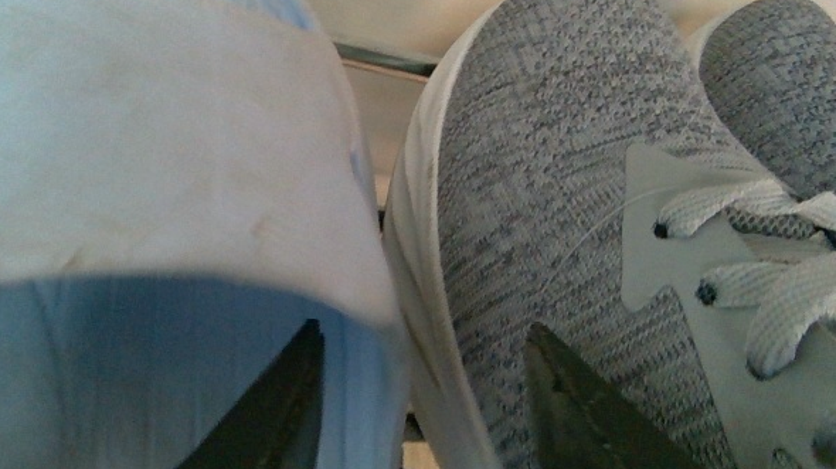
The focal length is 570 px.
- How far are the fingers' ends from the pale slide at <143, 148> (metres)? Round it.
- ~0.06 metres.
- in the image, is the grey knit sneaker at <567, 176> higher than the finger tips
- Yes.
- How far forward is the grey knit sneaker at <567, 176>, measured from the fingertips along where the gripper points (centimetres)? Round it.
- ~3 centimetres.
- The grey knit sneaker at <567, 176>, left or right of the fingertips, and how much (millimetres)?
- Right 32 millimetres.
